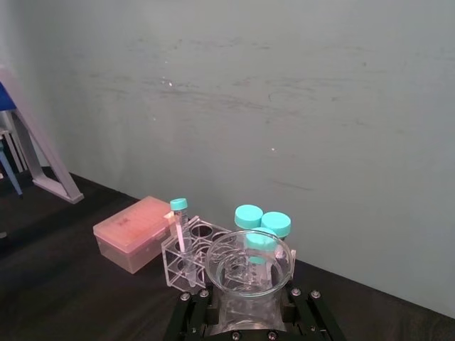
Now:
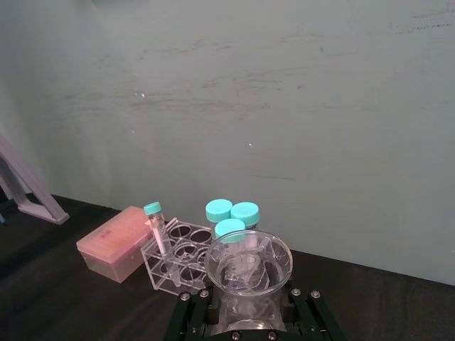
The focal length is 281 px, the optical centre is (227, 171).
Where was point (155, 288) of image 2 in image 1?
[168, 284]
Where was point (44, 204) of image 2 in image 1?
[60, 181]
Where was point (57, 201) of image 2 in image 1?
[74, 179]
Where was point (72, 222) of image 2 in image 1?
[85, 202]
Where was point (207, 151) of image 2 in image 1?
[227, 150]
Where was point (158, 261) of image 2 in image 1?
[176, 257]
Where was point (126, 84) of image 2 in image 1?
[155, 71]
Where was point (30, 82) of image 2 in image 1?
[58, 56]
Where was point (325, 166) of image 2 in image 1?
[347, 182]
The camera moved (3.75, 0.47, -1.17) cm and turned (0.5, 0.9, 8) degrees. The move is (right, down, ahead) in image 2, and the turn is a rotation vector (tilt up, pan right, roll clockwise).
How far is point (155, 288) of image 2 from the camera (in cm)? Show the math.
Match in image 1: (168, 284)
Lens distortion: small
With the camera's turn undone = (168, 284) rotated by (-0.5, -0.9, -8) degrees = (180, 295)
Shift in x = 180 - 155 = 25 px
Pixels from centre = 180 - 227 = -47 px
Depth = (focal length * move right - pixels from centre * move ahead) / shift = (281 * 3.75 - (-47) * (-1.17)) / 25 = (1053.75 - 54.99) / 25 = 998.76 / 25 = 40.0 cm
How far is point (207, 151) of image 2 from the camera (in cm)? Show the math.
Match in image 1: (227, 150)
Lens distortion: small
With the camera's turn undone = (227, 150) rotated by (-0.5, -0.9, -8) degrees = (220, 153)
Shift in x = 220 - 207 = 13 px
Pixels from centre = 220 - 227 = -7 px
Depth = (focal length * move right - pixels from centre * move ahead) / shift = (281 * 3.75 - (-7) * (-1.17)) / 13 = (1053.75 - 8.19) / 13 = 1045.56 / 13 = 80.4 cm
